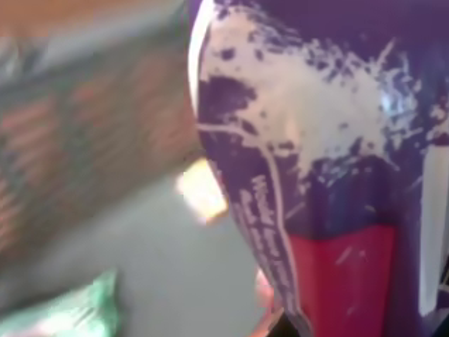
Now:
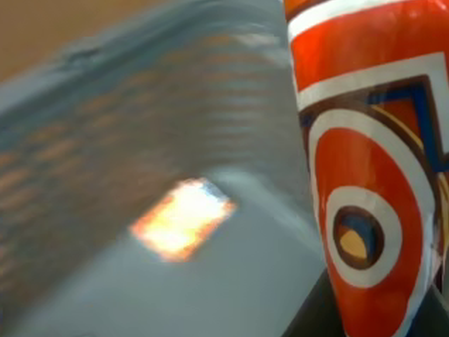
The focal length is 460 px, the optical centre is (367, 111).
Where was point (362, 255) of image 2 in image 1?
moved
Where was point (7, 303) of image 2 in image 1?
[47, 230]
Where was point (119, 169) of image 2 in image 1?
[187, 121]
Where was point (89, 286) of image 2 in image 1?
[121, 228]
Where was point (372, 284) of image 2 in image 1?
moved
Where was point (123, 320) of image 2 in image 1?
[150, 269]
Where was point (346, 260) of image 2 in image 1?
moved
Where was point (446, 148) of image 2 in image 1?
moved
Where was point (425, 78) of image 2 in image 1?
moved
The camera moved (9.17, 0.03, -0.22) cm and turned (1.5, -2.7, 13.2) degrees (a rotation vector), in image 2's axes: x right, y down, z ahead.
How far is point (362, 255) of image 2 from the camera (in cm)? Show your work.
In image 1: it moved, so can't triangulate
Depth by eye ≈ 6.2 cm
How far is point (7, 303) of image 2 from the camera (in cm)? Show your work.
In image 1: (47, 230)
Lens distortion: too large to triangulate
Depth by eye ≈ 39.5 cm
